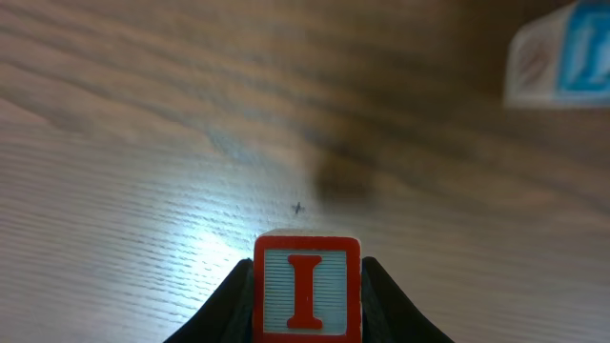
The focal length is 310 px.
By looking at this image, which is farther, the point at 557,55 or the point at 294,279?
the point at 557,55

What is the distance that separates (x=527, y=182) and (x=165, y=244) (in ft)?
0.582

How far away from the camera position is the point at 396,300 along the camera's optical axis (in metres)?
0.066

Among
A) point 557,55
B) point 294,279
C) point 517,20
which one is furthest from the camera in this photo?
point 517,20

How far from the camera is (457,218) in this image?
0.146 metres

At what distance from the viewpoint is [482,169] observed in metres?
0.142

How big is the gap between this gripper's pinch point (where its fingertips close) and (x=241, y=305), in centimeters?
2.5

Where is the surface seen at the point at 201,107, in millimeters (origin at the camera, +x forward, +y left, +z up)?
(145, 47, 29)

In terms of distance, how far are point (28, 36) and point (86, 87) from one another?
0.035 metres

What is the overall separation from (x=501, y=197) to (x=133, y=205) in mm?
178

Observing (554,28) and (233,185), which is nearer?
(554,28)

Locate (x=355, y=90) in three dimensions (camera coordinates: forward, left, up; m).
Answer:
(0.140, -0.024, 0.036)

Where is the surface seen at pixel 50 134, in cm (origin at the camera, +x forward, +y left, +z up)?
(15.1, 12.4, 1.7)

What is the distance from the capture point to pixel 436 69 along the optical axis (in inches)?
5.37

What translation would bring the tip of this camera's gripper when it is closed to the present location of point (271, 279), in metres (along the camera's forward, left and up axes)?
(-0.012, 0.008, 0.005)

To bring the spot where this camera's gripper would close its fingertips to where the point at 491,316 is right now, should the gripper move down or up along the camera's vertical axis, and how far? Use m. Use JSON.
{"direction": "down", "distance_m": 0.039}

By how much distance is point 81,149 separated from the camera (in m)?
0.151

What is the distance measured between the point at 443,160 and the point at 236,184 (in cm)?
9.8

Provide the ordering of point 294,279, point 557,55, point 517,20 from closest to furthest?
point 294,279 → point 557,55 → point 517,20

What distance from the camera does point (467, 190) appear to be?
0.144 m

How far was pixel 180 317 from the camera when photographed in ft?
0.533

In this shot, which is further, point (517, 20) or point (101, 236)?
point (101, 236)

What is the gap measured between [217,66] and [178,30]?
0.024 meters

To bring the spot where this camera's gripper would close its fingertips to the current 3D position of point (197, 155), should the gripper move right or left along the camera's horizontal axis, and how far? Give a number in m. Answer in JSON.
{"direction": "left", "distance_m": 0.050}

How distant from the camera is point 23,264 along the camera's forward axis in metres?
0.163

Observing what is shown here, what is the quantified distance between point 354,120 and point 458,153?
0.051m

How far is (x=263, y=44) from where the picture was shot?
0.139 meters
